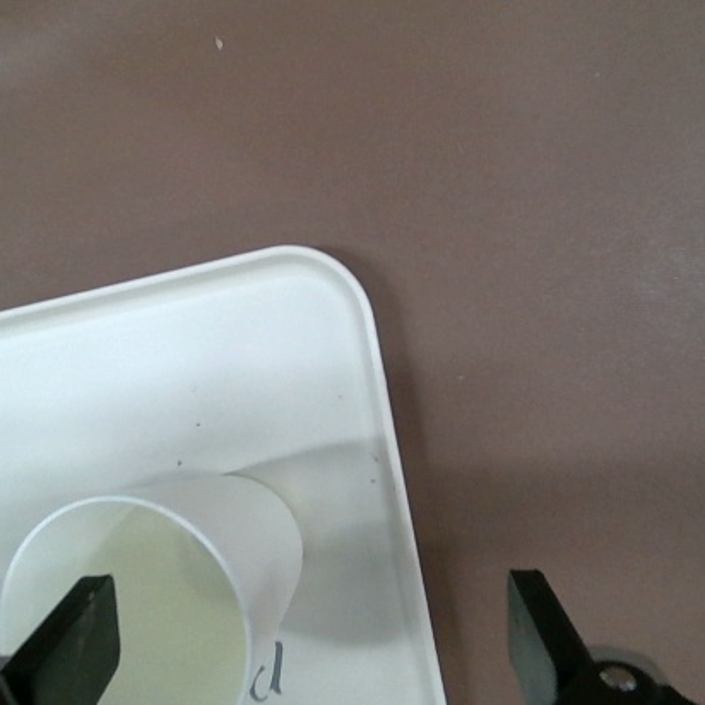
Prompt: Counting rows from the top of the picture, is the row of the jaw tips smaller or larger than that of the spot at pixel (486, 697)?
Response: Smaller

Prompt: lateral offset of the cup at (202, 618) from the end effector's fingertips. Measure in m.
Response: 0.047 m to the left

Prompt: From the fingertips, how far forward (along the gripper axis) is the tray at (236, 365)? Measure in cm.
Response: 10.0 cm

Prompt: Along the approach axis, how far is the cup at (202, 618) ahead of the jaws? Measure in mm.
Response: 82 mm

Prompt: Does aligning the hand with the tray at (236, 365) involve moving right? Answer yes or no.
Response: No

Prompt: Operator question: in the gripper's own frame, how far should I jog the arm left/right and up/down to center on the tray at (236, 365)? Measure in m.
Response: 0.035 m to the left; 0.040 m up

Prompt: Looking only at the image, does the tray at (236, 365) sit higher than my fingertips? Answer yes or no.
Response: Yes

